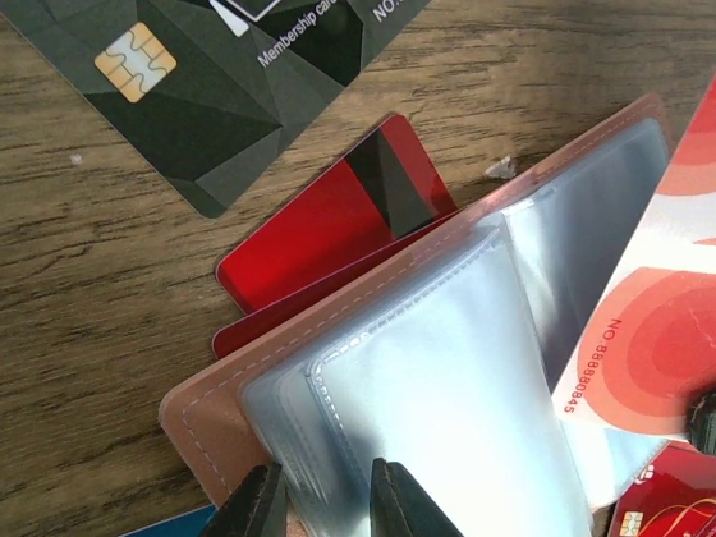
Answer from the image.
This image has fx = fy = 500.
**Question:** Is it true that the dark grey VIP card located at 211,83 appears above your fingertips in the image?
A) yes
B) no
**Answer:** A)

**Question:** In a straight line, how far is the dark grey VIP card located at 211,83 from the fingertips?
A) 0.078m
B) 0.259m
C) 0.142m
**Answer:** A)

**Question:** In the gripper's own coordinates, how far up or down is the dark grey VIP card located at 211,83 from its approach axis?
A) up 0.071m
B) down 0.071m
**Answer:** A)

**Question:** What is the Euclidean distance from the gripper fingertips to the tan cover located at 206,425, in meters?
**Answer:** 0.027m

